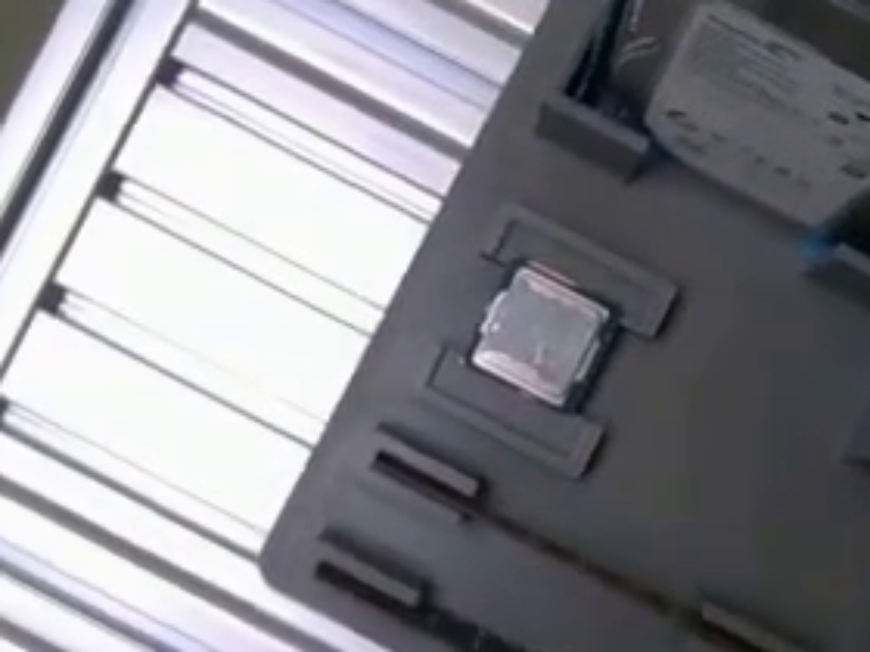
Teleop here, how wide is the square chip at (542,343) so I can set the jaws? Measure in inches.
1.4 inches
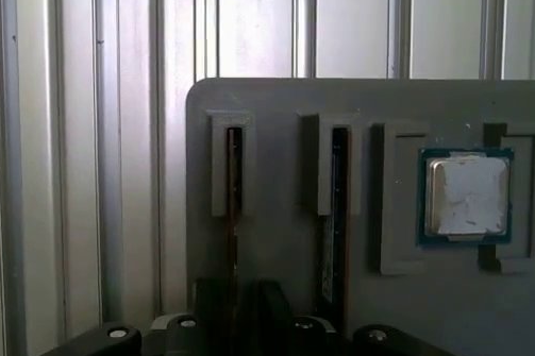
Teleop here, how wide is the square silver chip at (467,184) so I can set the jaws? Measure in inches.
1.3 inches
